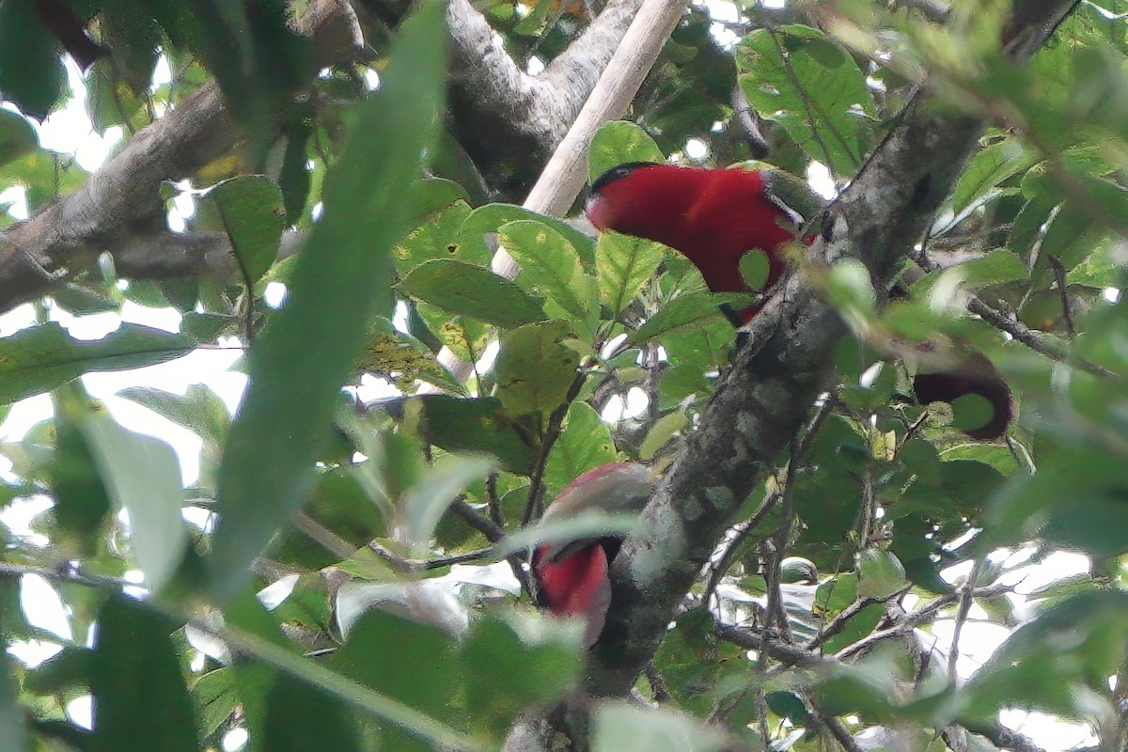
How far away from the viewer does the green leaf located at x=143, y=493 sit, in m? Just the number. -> 0.731
